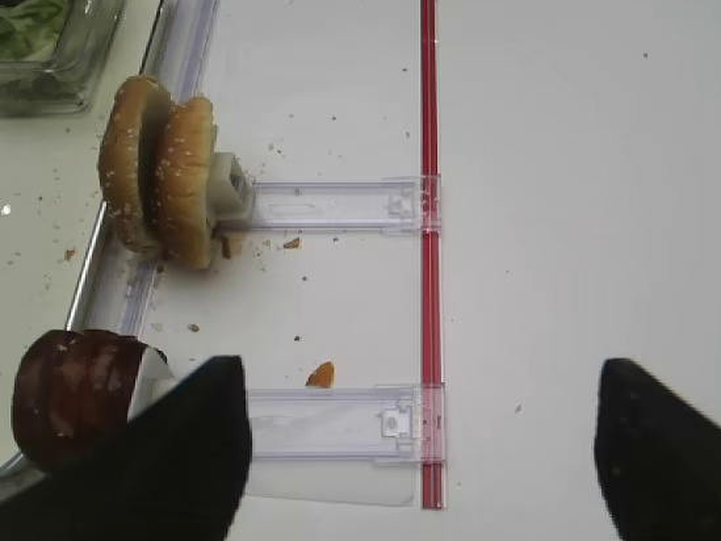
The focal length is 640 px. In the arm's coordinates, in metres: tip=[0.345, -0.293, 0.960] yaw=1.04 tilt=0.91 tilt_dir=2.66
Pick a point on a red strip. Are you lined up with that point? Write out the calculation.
Red strip: at (430, 197)
Where the gripper would land if lowered straight down: (443, 529)
Error right in the picture ≈ -0.006 m
Error up in the picture ≈ 0.186 m
Picture right, in the arm's axes = (cos(yaw), sin(yaw)) = (cos(1.04), sin(1.04)) = (0.506, 0.862)
Picture up, in the arm's axes = (-sin(yaw), cos(yaw)) = (-0.862, 0.506)
Move = error right * picture right + error up * picture up = -0.006 * (0.506, 0.862) + 0.186 * (-0.862, 0.506) = (-0.163, 0.089) m
New position = tip + move = (0.345, -0.293) + (-0.163, 0.089) = (0.182, -0.204) m
Distance to move = sqrt((-0.163)^2 + 0.089^2) = 0.186 m
Lined up (within 0.02 m)? 0.186 >= 0.02, so no
